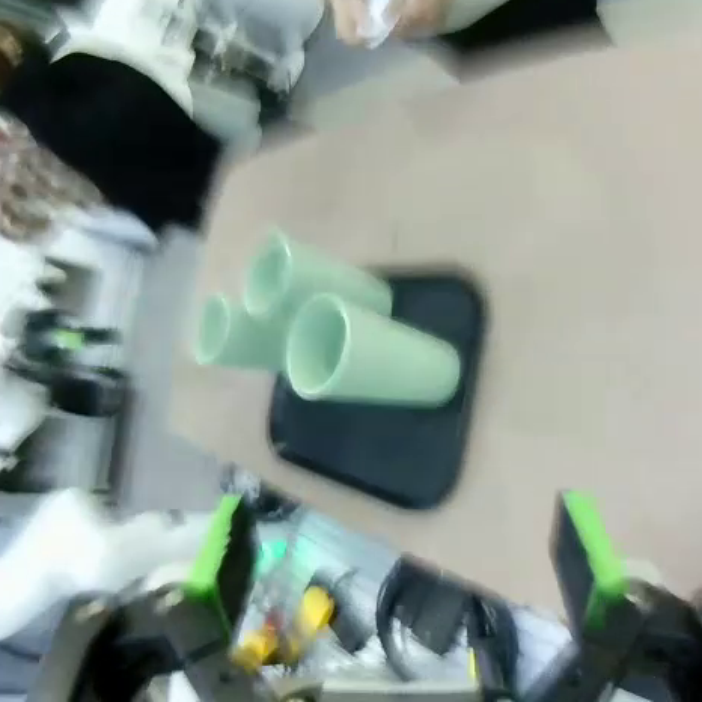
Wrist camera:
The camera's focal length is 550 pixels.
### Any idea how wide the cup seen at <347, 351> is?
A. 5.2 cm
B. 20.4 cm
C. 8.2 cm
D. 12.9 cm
C. 8.2 cm

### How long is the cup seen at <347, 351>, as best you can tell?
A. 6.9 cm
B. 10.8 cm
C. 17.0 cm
C. 17.0 cm

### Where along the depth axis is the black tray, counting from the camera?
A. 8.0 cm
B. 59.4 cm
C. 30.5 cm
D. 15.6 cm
B. 59.4 cm

